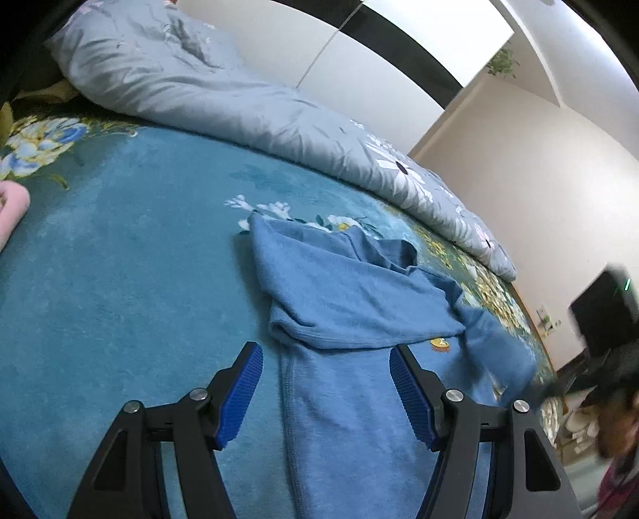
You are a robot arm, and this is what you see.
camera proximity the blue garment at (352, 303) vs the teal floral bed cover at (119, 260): The teal floral bed cover
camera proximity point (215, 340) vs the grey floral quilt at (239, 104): Point (215, 340)
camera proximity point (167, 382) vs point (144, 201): Point (167, 382)
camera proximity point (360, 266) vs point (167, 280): Point (167, 280)
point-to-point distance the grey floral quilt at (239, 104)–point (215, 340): 0.407 m
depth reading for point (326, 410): 0.157 m
